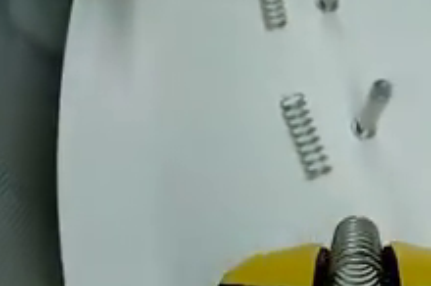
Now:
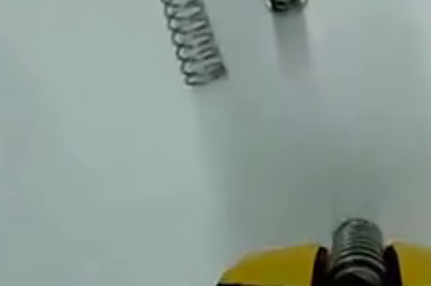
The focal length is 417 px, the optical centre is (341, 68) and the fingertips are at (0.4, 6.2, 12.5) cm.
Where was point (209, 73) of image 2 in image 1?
[321, 171]
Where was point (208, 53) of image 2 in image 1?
[320, 159]
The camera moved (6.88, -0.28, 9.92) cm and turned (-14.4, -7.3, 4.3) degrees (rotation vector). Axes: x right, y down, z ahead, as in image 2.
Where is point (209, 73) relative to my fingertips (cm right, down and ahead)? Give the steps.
Same point in image 1: (321, 171)
Lens distortion: small
With the camera's turn undone = (321, 171) rotated by (14.4, 7.3, -4.3) degrees = (378, 63)
Disparity in x = 378 - 209 = 169 px
Pixels from centre = 378 - 341 = 37 px
Depth = (focal length × move right - pixels from centre × move ahead) / disparity = (417 × 6.88 - 37 × 9.92) / 169 = (2868.96 - 367.04) / 169 = 2501.92 / 169 = 14.8 cm
Right of the camera = (x - centre x) × depth / focal length = (209 - 341) × 14.8 / 417 = -4.7 cm
Down from the camera = (y - centre y) × depth / focal length = (73 - 68) × 14.8 / 417 = 0.2 cm
Offset = (right, down, depth) - fingertips = (-4.7, 0.2, 14.8) - (0.4, 6.2, 12.5) = (-5.1, -6.0, 2.3) cm
Between the fingers? no
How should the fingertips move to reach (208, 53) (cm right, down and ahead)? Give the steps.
Same point in image 1: (320, 159)
Lens distortion: small
With the camera's turn undone = (320, 159) rotated by (14.4, 7.3, -4.3) degrees = (376, 52)
Disparity in x = 376 - 208 = 168 px
Pixels from centre = 376 - 341 = 35 px
Depth = (focal length × move right - pixels from centre × move ahead) / disparity = (417 × 6.88 - 35 × 9.92) / 168 = (2868.96 - 347.2) / 168 = 2521.76 / 168 = 15.0 cm
Right of the camera = (x - centre x) × depth / focal length = (208 - 341) × 15.0 / 417 = -4.8 cm
Down from the camera = (y - centre y) × depth / focal length = (53 - 68) × 15.0 / 417 = -0.5 cm
Offset = (right, down, depth) - fingertips = (-4.8, -0.5, 15.0) - (0.4, 6.2, 12.5) = (-5.2, -6.7, 2.5) cm
Between the fingers? no
